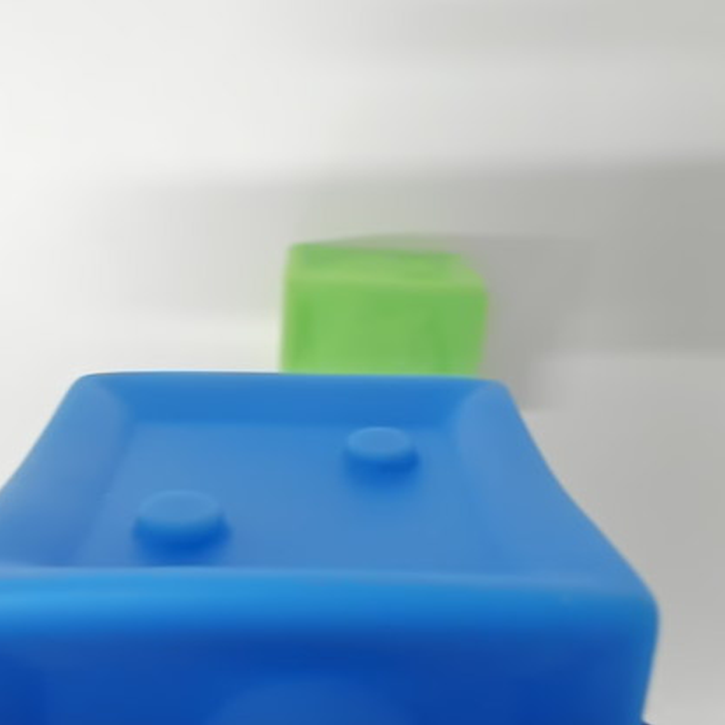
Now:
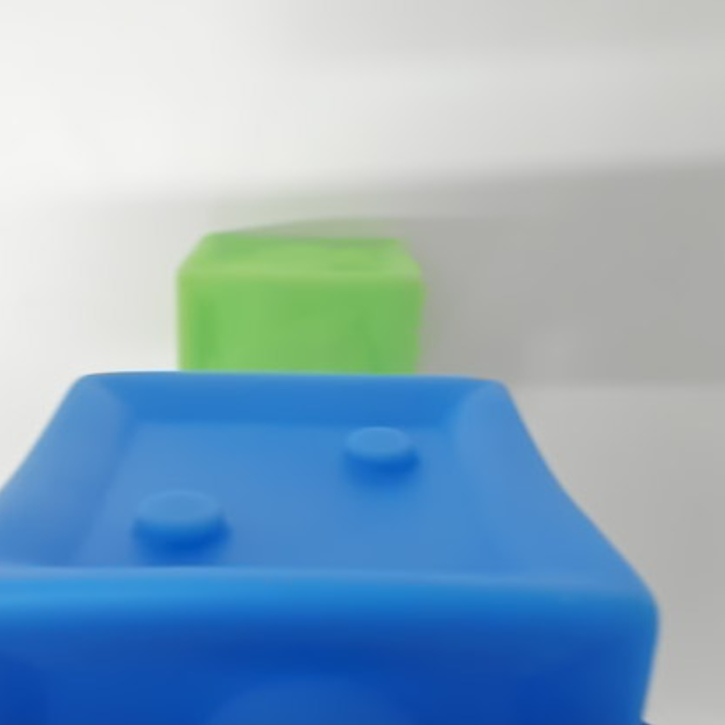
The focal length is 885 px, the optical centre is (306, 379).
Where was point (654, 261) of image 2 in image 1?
[672, 280]
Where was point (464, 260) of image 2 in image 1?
[510, 274]
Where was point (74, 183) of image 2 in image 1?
[181, 199]
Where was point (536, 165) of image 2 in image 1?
[575, 196]
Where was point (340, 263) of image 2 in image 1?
[412, 274]
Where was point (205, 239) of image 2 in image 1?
[290, 250]
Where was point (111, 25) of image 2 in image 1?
[221, 68]
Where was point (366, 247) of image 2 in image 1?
[430, 261]
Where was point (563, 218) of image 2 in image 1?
[595, 241]
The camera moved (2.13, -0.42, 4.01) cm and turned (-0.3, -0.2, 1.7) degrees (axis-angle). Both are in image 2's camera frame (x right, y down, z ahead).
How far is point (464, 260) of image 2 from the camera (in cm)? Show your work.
Match in image 1: (510, 274)
Lens distortion: small
With the camera's turn undone = (510, 274) rotated by (0.3, 0.2, -1.7) degrees = (510, 263)
Shift in x = 510 - 464 = 46 px
Pixels from centre = 510 - 306 = 204 px
Depth = (focal length * move right - pixels from centre * move ahead) / shift = (885 * 2.13 - 204 * 4.01) / 46 = (1885.05 - 818.04) / 46 = 1067.01 / 46 = 23.2 cm
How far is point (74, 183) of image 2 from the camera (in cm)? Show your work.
Match in image 1: (181, 199)
Lens distortion: small
With the camera's turn undone = (181, 199) rotated by (0.3, 0.2, -1.7) degrees = (179, 198)
Shift in x = 179 - 74 = 105 px
Pixels from centre = 179 - 306 = -127 px
Depth = (focal length * move right - pixels from centre * move ahead) / shift = (885 * 2.13 - (-127) * 4.01) / 105 = (1885.05 - (-509.27)) / 105 = 2394.32 / 105 = 22.8 cm
